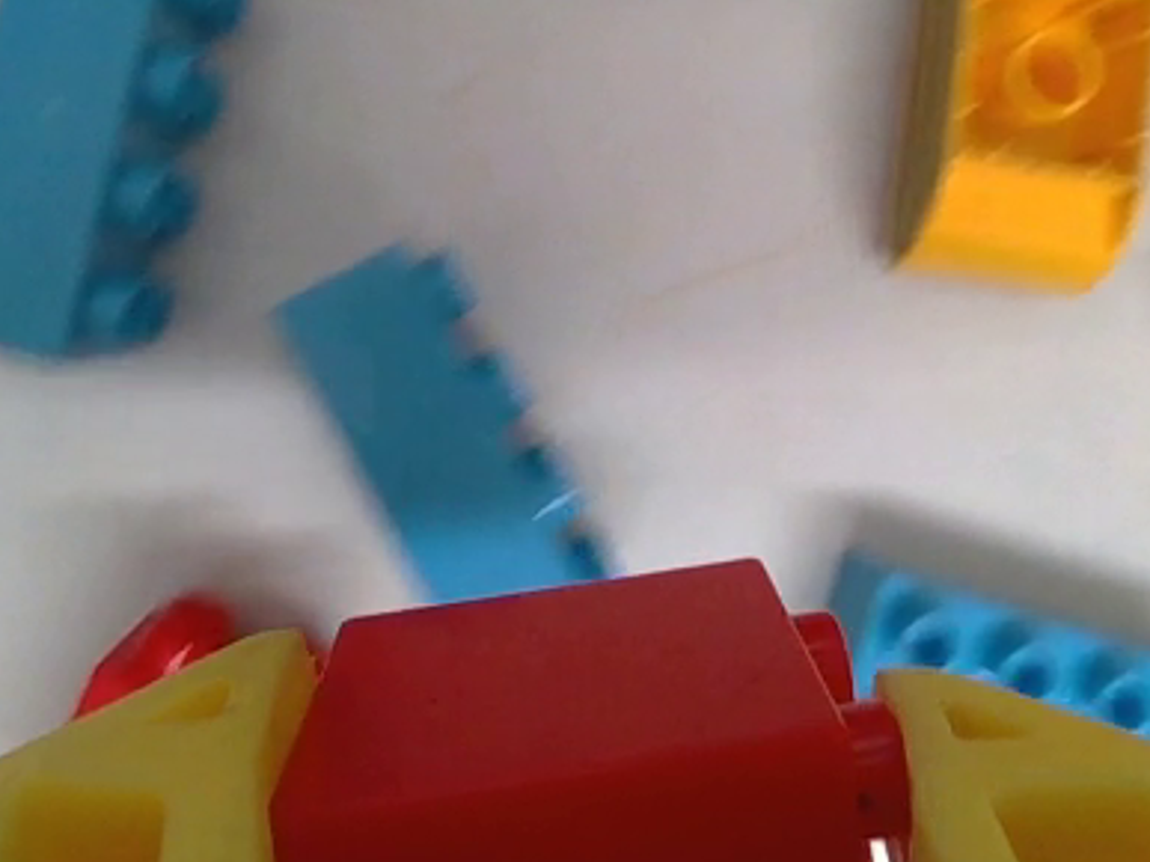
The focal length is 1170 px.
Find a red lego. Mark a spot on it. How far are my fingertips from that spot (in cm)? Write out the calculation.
Where the fingertips would meet: at (612, 727), depth ≈ 9.4 cm
Red lego: at (577, 774), depth ≈ 7.2 cm
Ahead = object depth − fingertip depth = 7.2 − 9.4 = -2.2 cm
Right of the fingertips ≈ -0.2 cm
Down from the fingertips ≈ -0.5 cm
Straight-line distance = √(ahead² + right² + down²) = √((-2.2)² + (-0.2)² + (-0.5)²) = 2.3 cm
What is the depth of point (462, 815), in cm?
7.1
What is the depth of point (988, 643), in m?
0.174
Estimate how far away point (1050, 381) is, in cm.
19.6
